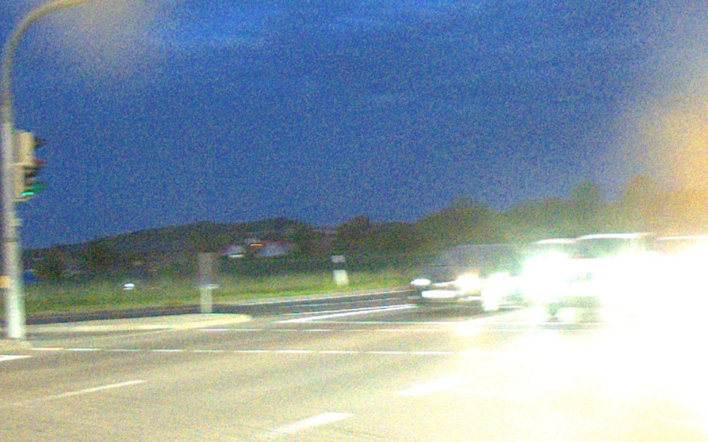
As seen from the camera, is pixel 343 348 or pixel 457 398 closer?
pixel 457 398

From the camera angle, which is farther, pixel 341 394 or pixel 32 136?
pixel 32 136

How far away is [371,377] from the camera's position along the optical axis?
1434 cm

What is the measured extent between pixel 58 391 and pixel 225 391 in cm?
198

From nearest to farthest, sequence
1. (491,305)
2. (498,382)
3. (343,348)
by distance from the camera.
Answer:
(498,382), (343,348), (491,305)

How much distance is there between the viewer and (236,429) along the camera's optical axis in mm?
10384

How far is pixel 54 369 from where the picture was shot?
1565 centimetres

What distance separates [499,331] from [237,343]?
14.9ft

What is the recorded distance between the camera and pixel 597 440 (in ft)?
30.1

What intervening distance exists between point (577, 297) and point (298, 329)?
5.72 m

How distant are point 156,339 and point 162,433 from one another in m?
10.2

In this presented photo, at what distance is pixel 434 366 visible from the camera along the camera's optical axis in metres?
15.1

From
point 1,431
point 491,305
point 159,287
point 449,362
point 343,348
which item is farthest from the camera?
point 159,287

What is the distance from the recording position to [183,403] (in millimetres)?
12162

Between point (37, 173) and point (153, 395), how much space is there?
8.40 m

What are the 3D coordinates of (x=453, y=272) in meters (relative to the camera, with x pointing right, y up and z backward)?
(2.19, -1.09, -26.09)

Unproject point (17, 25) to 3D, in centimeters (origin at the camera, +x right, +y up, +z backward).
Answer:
(-568, 315, -1999)

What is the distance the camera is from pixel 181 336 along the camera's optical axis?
20867 mm

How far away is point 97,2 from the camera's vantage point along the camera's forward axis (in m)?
19.9

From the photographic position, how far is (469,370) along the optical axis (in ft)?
47.4

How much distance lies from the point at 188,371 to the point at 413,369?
289 centimetres

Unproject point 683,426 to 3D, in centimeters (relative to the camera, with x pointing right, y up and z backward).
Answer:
(274, -163, -982)

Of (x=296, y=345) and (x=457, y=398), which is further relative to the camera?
(x=296, y=345)
